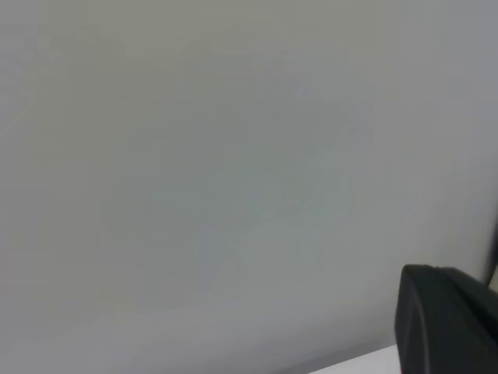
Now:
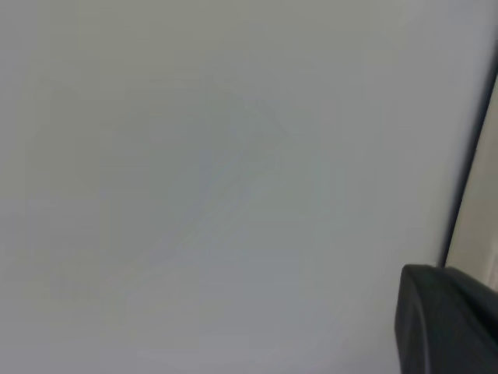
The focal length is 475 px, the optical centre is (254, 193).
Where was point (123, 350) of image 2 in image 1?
[154, 325]
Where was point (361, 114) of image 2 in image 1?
[407, 24]
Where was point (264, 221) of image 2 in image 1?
[292, 177]
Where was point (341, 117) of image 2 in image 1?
[380, 32]
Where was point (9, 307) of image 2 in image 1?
[17, 304]
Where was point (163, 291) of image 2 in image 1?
[184, 268]
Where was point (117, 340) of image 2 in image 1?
[146, 317]
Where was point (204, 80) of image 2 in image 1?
[188, 14]
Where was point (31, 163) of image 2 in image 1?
out of view
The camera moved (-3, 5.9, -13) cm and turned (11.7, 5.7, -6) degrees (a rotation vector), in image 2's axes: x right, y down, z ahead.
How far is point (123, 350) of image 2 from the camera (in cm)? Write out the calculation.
Same point in image 1: (154, 325)
Lens distortion: small
Corrected for the turn = (154, 325) rotated by (-11.7, -5.7, 6) degrees = (72, 428)
Shift in y = 428 - 350 = 78 px
Pixels from centre = 428 - 193 = 235 px
Depth = (focal length × move down - pixels from centre × move ahead) / shift = (475 × 5.9 - 235 × (-13)) / 78 = (2802.5 - (-3055)) / 78 = 5857.5 / 78 = 75.1 cm
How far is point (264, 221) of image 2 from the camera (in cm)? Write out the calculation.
Same point in image 1: (292, 177)
Lens distortion: small
Corrected for the turn = (292, 177) rotated by (-11.7, -5.7, 6) degrees = (241, 276)
Shift in y = 276 - 221 = 55 px
Pixels from centre = 276 - 193 = 83 px
Depth = (focal length × move down - pixels from centre × move ahead) / shift = (475 × 5.9 - 83 × (-13)) / 55 = (2802.5 - (-1079)) / 55 = 3881.5 / 55 = 70.6 cm
